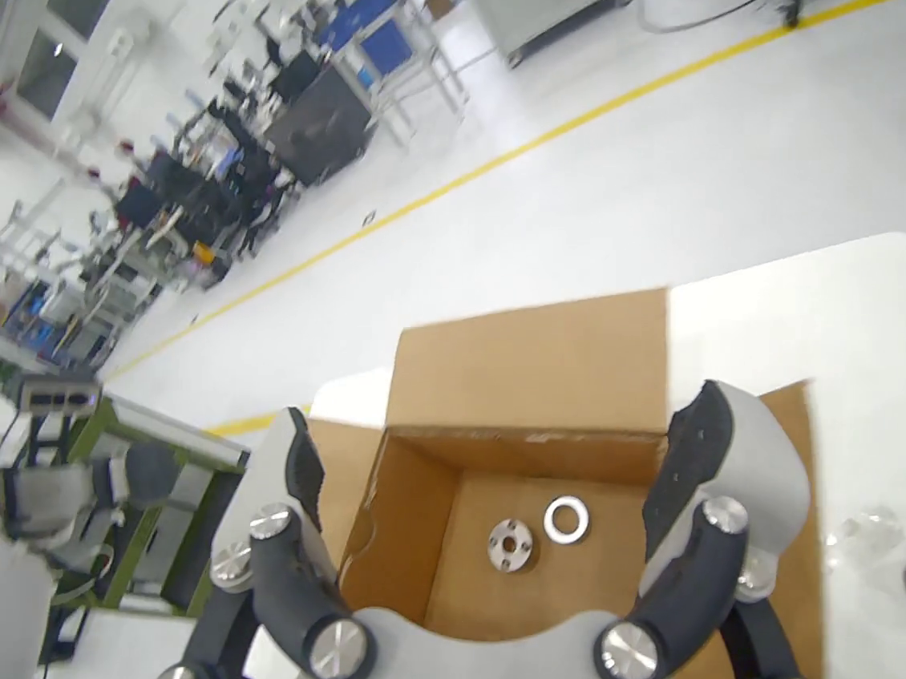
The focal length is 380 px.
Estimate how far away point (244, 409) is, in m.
2.35
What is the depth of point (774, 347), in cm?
40.9
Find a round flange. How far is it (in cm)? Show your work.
Location: (511, 543)
Endpoints: (510, 519), (510, 571)
Size in the image = 571 - 519 = 52 px
Actual size ≈ 5.9 cm
Depth = focal length × actual size / size in the image = 380 × 5.9 / 52 = 43.1 cm
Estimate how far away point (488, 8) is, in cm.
251.3
